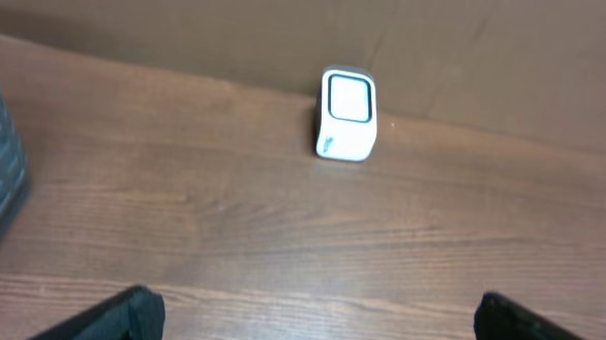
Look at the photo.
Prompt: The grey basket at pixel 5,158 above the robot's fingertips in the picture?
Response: Yes.

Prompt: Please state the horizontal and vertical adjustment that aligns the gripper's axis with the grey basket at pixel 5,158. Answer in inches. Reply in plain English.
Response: Aligning the claw with the grey basket at pixel 5,158 in the end effector's frame takes 12.0 inches left and 1.9 inches down.

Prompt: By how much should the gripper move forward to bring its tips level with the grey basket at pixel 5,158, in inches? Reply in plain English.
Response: Approximately 9.3 inches.

